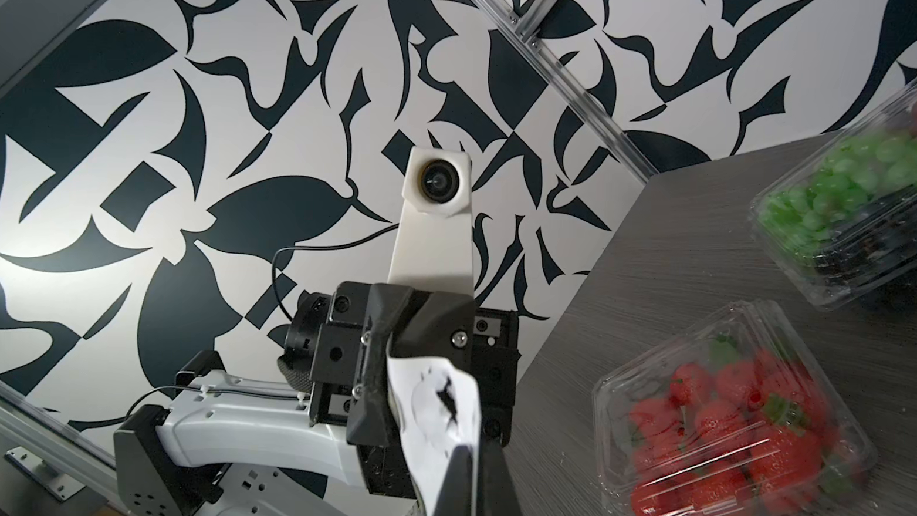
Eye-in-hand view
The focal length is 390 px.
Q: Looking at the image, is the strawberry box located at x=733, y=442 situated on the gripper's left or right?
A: right
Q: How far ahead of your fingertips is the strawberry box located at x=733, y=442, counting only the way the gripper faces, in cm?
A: 15
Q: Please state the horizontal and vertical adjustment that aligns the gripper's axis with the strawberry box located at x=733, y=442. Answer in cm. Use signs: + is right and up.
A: 20, -19
